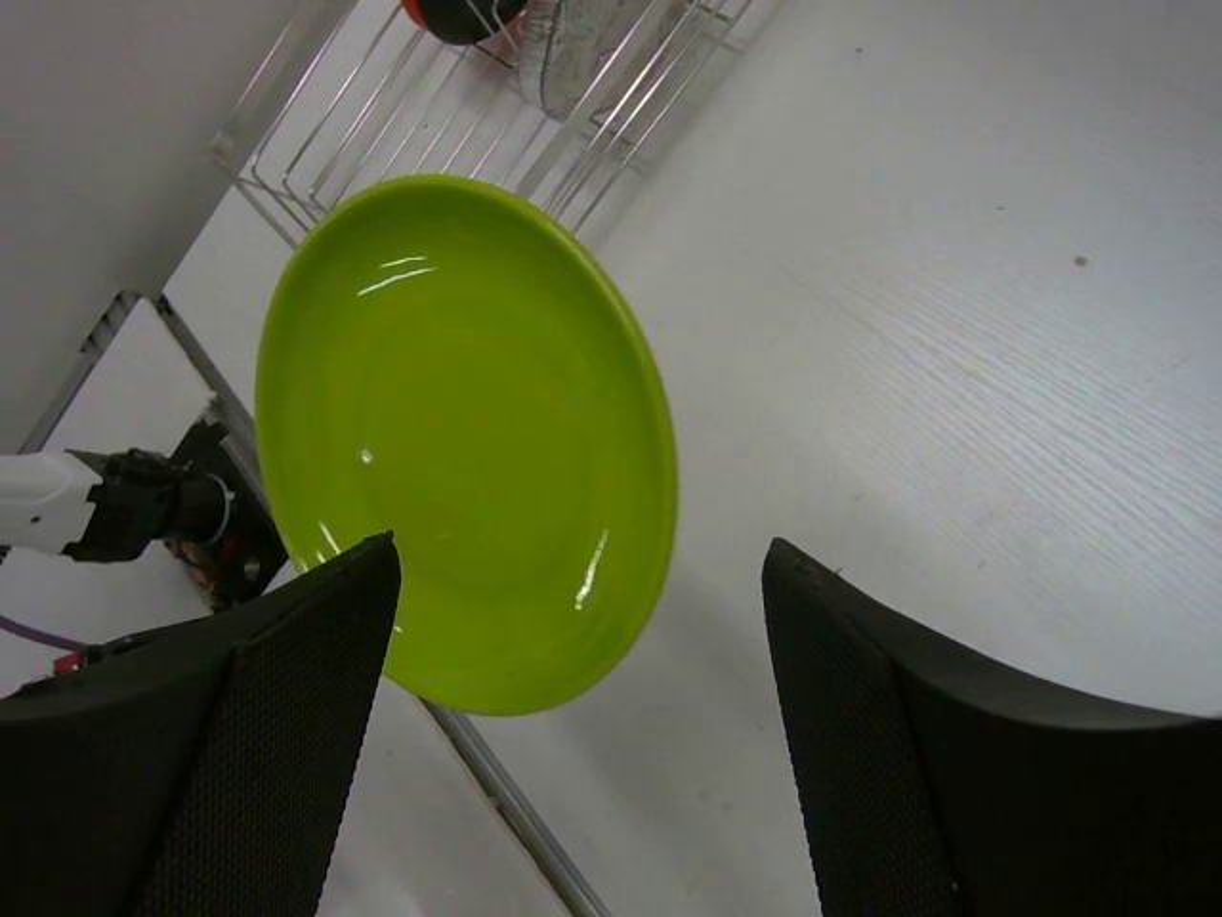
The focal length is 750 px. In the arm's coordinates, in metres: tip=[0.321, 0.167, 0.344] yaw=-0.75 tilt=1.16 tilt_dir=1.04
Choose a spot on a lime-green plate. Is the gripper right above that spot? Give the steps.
Lime-green plate: at (461, 396)
Spot straight below the gripper: (656, 570)
Offset right in the image ≈ -0.063 m
Offset up in the image ≈ 0.052 m
Image right, in the arm's axes = (cos(yaw), sin(yaw)) = (cos(-0.75), sin(-0.75)) = (0.732, -0.682)
Image up, in the arm's axes = (-sin(yaw), cos(yaw)) = (0.682, 0.732)
Move = offset right × image right + offset up × image up = -0.063 × (0.732, -0.682) + 0.052 × (0.682, 0.732) = (-0.011, 0.081) m
Goal = tip + move = (0.321, 0.167) + (-0.011, 0.081) = (0.310, 0.248) m
Distance to move = √((-0.011)² + 0.081²) = 0.082 m
Lined up (within 0.02 m)? 0.082 ≥ 0.02, so no
